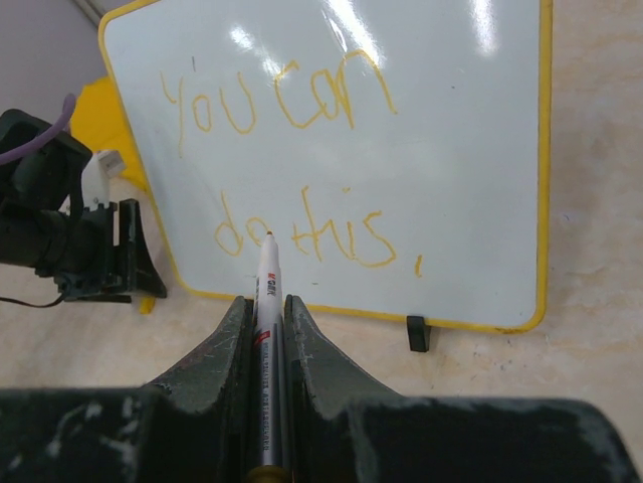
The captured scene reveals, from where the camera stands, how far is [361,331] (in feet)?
1.29

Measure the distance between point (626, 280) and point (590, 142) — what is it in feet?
0.45

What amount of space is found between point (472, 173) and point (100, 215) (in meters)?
0.34

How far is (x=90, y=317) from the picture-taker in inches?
20.93

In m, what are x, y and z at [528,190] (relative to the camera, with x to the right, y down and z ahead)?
(0.125, -0.031, 0.273)

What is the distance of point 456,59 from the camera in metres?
0.26

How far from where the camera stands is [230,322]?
4.50 inches

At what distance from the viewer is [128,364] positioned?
1.544 ft

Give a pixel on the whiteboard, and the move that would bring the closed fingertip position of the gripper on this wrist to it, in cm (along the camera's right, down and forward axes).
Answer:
[420, 151], offset (8.1, -8.0, 14.4)

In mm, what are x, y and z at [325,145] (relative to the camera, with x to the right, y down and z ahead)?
(2, -70, 321)

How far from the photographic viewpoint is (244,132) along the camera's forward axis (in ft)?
1.14

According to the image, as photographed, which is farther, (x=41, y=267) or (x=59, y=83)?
(x=59, y=83)

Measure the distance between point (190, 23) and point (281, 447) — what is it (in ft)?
1.08

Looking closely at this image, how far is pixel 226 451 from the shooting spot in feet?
0.23

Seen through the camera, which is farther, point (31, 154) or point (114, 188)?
point (114, 188)

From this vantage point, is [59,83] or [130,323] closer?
[130,323]

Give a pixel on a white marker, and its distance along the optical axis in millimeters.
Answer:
(267, 277), 162 millimeters

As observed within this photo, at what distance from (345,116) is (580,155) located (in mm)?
238

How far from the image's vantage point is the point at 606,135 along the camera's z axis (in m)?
0.41
